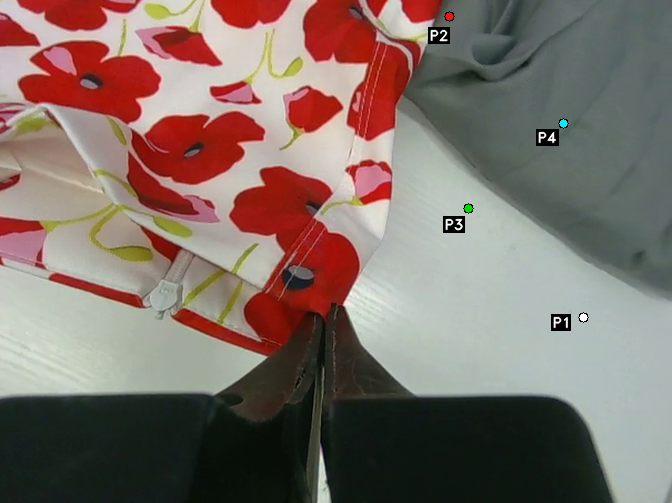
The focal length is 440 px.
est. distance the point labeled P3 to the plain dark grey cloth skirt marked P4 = 76 millimeters.
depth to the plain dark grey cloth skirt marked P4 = 264 millimeters.
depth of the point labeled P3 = 293 millimeters.
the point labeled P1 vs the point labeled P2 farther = The point labeled P1.
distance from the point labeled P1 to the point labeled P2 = 223 millimeters.
